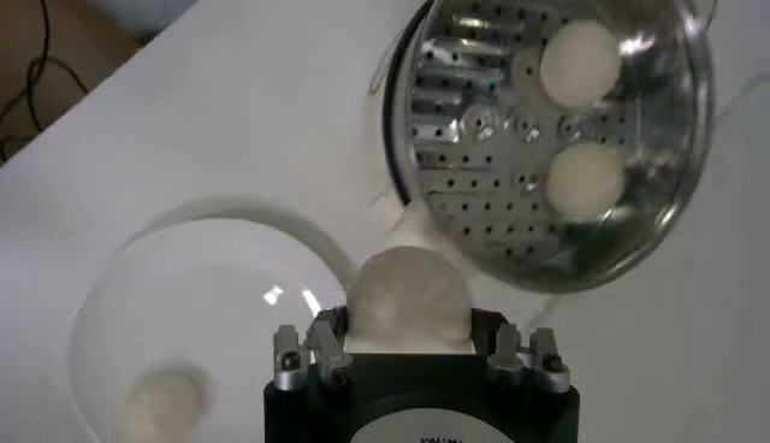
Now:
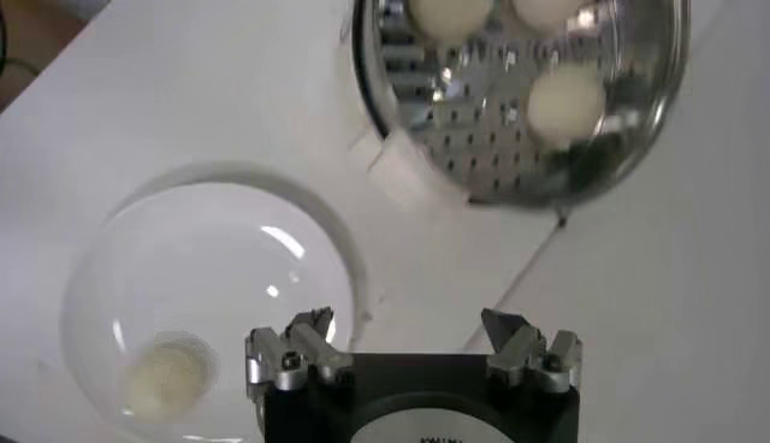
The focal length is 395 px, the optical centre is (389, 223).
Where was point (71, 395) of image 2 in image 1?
[67, 414]
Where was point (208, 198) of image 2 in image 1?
[226, 233]
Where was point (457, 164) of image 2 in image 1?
[473, 230]
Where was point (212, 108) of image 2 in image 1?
[239, 147]
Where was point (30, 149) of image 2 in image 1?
[63, 172]
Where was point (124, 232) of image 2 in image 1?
[140, 260]
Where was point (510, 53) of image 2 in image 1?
[534, 129]
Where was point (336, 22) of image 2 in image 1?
[367, 74]
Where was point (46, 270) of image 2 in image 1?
[61, 288]
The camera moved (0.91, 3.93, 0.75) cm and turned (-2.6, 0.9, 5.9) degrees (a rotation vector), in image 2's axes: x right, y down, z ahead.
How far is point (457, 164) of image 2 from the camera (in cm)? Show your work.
Same point in image 1: (473, 230)
Lens distortion: small
With the camera's turn undone = (473, 230) rotated by (2.6, -0.9, -5.9) degrees = (466, 204)
Parallax in y = 204 - 164 = 40 px
Pixels from centre = 204 - 223 = -19 px
Depth = (focal length · move down - pixels from centre · move ahead) / parallax = (395 · 3.93 - (-19) · 0.75) / 40 = (1552.35 - (-14.25)) / 40 = 1566.6 / 40 = 39.2 cm
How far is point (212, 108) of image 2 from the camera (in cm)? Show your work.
Same point in image 1: (239, 147)
Lens distortion: small
With the camera's turn undone = (239, 147) rotated by (2.6, -0.9, -5.9) degrees = (222, 144)
Parallax in y = 144 - 108 = 36 px
Pixels from centre = 144 - 223 = -79 px
Depth = (focal length · move down - pixels from centre · move ahead) / parallax = (395 · 3.93 - (-79) · 0.75) / 36 = (1552.35 - (-59.25)) / 36 = 1611.6 / 36 = 44.8 cm
